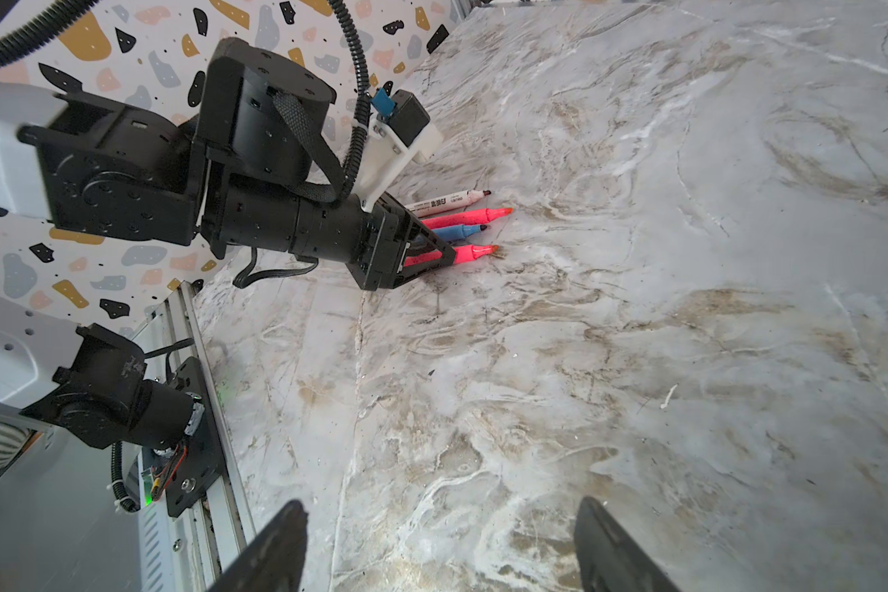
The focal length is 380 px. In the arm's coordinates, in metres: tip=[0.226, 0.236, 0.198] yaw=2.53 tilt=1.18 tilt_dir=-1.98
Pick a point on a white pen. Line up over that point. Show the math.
White pen: pixel (432, 206)
Spot straight below the gripper: (571, 575)
Offset right in the image ~ -0.083 m
Offset up in the image ~ 0.335 m
Image right, in the arm's axes = (cos(yaw), sin(yaw)) = (cos(2.53), sin(2.53)) = (-0.819, 0.574)
Image up, in the arm's axes = (-sin(yaw), cos(yaw)) = (-0.574, -0.819)
Move = offset right * image right + offset up * image up = -0.083 * (-0.819, 0.574) + 0.335 * (-0.574, -0.819) = (-0.124, -0.322) m
Goal = tip + move = (0.226, 0.236) + (-0.124, -0.322) = (0.102, -0.086) m
Distance to move = sqrt((-0.124)**2 + (-0.322)**2) = 0.345 m
Already lined up (within 0.02 m)? 0.345 >= 0.02, so no
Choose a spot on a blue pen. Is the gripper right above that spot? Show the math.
Blue pen: pixel (458, 232)
Spot straight below the gripper: (571, 575)
Offset right in the image ~ -0.053 m
Offset up in the image ~ 0.284 m
Image right, in the arm's axes = (cos(yaw), sin(yaw)) = (cos(2.53), sin(2.53)) = (-0.819, 0.574)
Image up, in the arm's axes = (-sin(yaw), cos(yaw)) = (-0.574, -0.819)
Move = offset right * image right + offset up * image up = -0.053 * (-0.819, 0.574) + 0.284 * (-0.574, -0.819) = (-0.120, -0.263) m
Goal = tip + move = (0.226, 0.236) + (-0.120, -0.263) = (0.106, -0.027) m
Distance to move = sqrt((-0.120)**2 + (-0.263)**2) = 0.289 m
Lined up (within 0.02 m)? 0.289 >= 0.02, so no
